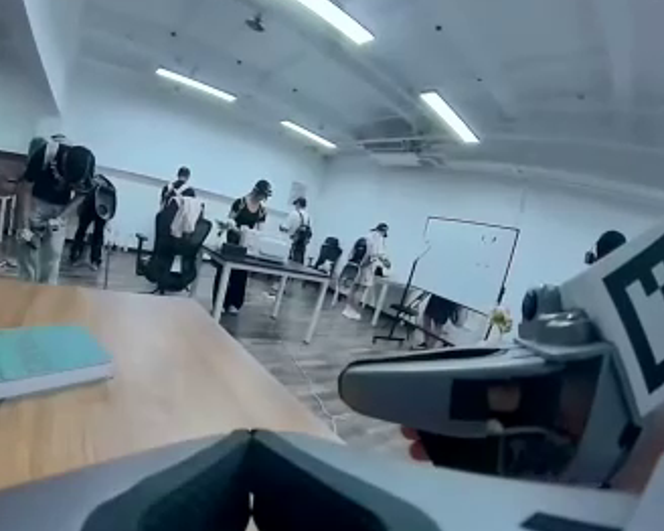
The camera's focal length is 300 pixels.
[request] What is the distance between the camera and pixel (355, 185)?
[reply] The camera is 615.7 cm from pixel (355, 185).
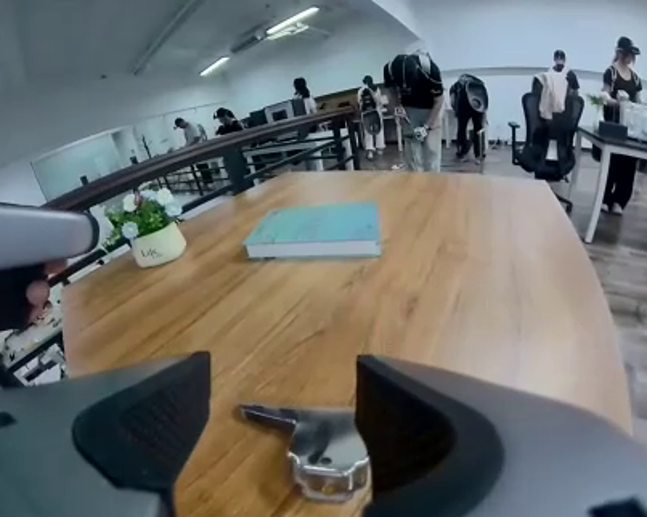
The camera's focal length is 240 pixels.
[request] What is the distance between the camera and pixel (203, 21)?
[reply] The camera is 286.9 cm from pixel (203, 21).
